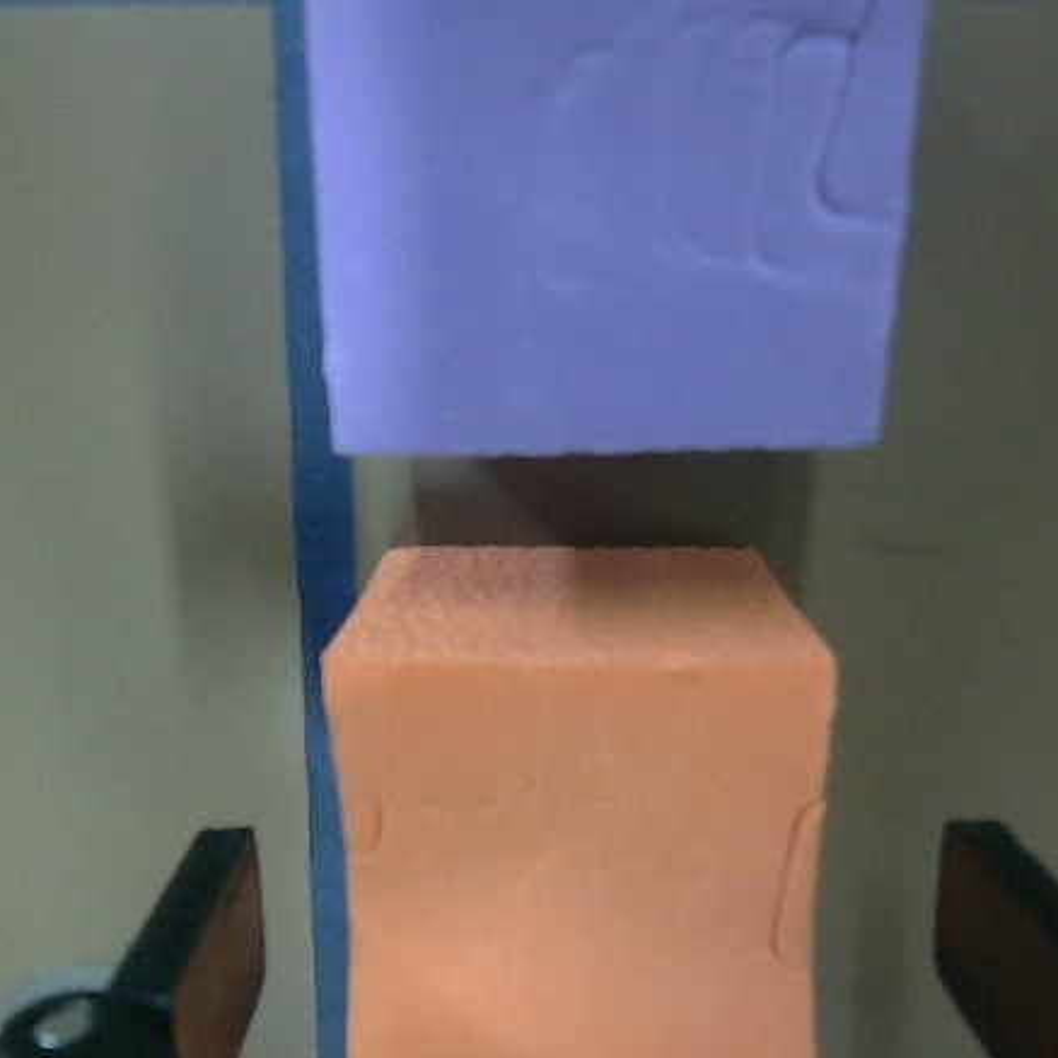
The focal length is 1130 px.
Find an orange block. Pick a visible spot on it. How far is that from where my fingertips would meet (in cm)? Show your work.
Where the fingertips would meet: pixel (598, 851), depth ≈ 15.9 cm
Orange block: pixel (580, 737), depth ≈ 13.0 cm
Forward = object depth - fingertip depth = 13.0 - 15.9 = -2.9 cm
Right of the fingertips ≈ -0.4 cm
Down from the fingertips ≈ -2.0 cm
Total distance = √(forward² + right² + down²) = √((-2.9)² + (-0.4)² + (-2.0)²) = 3.5 cm
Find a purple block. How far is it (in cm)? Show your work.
Pixel: (612, 218)
Edges: (320, 228), (904, 228)
Span in pixels = 904 - 320 = 584 px
Physical span ≈ 5.9 cm
Depth = focal length · physical span / span in pixels = 1130 · 5.9 / 584 = 11.4 cm
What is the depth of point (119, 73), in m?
0.170
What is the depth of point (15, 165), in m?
0.174
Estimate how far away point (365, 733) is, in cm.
13.1
